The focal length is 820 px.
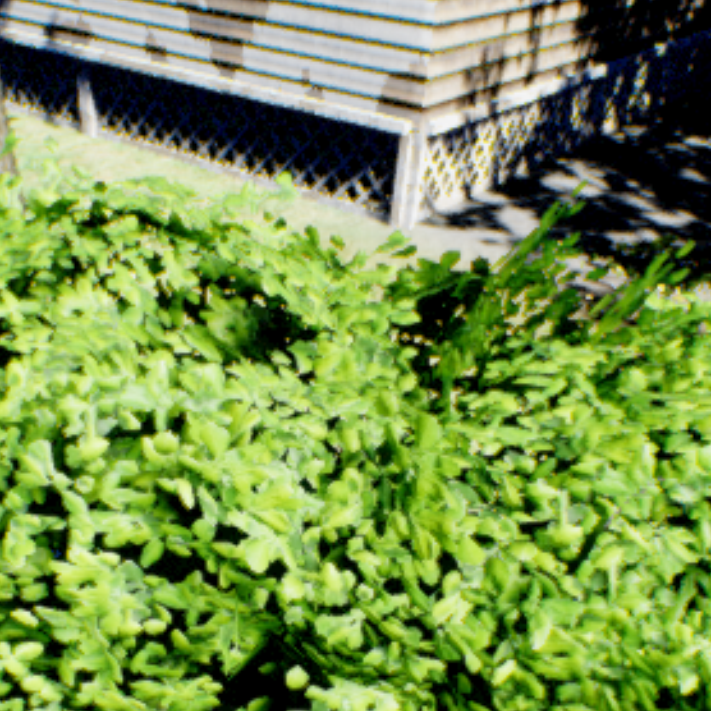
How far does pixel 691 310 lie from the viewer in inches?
98.5

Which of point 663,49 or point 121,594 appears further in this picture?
point 663,49

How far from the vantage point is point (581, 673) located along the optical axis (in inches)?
71.0

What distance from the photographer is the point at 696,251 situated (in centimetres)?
960

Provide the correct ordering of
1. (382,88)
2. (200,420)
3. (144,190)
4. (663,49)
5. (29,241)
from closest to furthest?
(200,420), (29,241), (382,88), (144,190), (663,49)

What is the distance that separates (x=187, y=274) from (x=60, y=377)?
940 millimetres

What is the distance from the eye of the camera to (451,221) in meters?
9.87

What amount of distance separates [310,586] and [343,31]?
8285 millimetres

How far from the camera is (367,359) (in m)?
2.26

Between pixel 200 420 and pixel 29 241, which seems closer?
pixel 200 420

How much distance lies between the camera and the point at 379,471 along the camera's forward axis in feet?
5.43

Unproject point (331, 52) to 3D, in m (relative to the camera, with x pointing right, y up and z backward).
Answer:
(-0.30, 2.99, -9.27)

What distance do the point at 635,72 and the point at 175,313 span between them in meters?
13.3

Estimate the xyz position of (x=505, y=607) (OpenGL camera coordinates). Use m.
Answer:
(0.31, -0.53, -1.65)

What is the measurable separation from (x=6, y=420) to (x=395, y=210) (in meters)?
7.78

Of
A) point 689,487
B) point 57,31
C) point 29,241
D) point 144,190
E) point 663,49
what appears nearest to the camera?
point 689,487

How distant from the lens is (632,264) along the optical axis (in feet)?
29.9

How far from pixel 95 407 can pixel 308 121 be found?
855 centimetres

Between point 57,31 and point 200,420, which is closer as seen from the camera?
point 200,420

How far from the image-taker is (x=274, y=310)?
2743 mm

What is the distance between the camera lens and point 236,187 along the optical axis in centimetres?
1032

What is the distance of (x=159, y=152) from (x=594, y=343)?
31.9ft

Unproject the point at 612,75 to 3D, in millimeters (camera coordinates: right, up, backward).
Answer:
(3681, 3885, -13442)
